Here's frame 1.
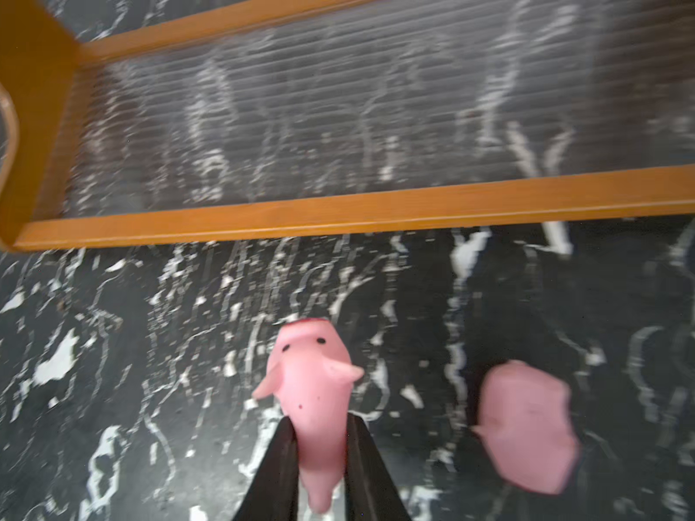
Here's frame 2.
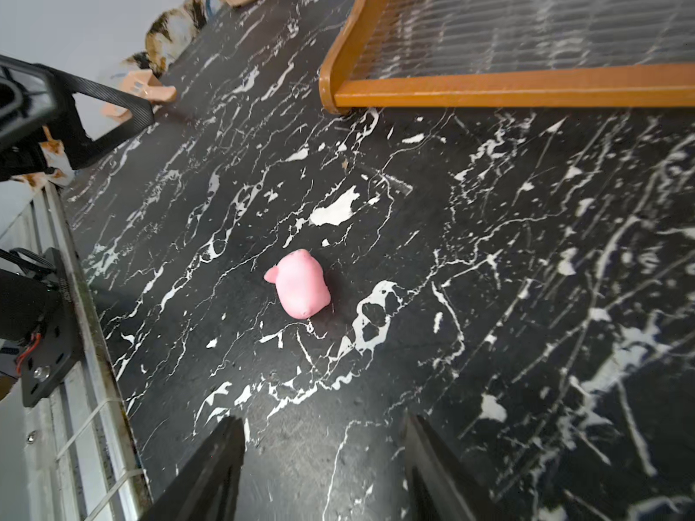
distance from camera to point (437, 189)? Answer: 19.4 centimeters
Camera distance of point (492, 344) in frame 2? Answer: 15.0 centimeters
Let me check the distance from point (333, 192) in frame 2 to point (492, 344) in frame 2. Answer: 14.1 centimeters
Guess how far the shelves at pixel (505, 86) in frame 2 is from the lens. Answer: 17.9 centimeters
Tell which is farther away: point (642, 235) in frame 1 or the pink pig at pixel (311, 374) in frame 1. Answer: point (642, 235) in frame 1
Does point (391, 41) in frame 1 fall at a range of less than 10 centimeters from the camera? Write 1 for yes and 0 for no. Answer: 0
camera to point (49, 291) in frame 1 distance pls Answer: 20.9 centimeters
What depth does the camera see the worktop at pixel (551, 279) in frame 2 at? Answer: 15.3 centimeters
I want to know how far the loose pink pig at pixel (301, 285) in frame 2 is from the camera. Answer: 17.5 centimeters
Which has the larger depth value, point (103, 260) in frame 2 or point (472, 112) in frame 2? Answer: point (103, 260) in frame 2
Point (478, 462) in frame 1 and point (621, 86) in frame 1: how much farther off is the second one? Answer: 3.7 centimeters
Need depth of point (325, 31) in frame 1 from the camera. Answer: 23.0 centimeters
